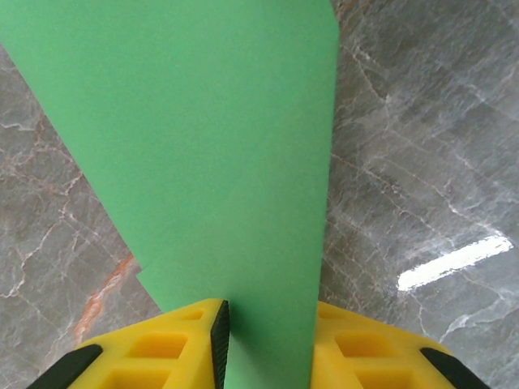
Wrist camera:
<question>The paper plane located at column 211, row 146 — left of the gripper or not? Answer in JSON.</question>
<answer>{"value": true}</answer>
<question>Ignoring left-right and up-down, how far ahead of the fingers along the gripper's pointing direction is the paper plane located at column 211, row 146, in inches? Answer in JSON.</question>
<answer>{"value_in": 1}</answer>
